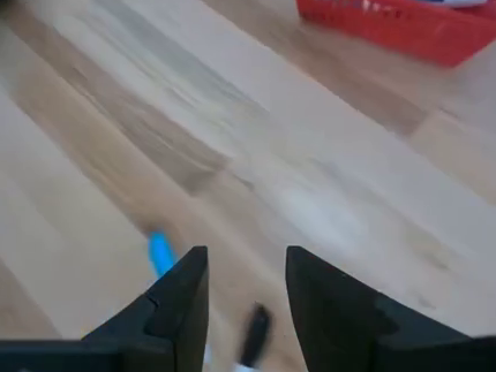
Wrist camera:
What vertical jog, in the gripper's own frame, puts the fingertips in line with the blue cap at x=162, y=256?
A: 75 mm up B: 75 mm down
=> B: 75 mm down
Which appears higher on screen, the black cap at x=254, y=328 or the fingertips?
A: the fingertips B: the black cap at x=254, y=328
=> A: the fingertips
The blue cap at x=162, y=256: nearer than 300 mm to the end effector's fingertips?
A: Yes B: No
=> A: Yes
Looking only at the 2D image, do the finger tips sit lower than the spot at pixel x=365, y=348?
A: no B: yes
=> A: no
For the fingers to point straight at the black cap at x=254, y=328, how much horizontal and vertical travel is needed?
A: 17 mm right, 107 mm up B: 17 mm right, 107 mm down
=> B: 17 mm right, 107 mm down
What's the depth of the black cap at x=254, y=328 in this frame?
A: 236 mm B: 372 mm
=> A: 236 mm
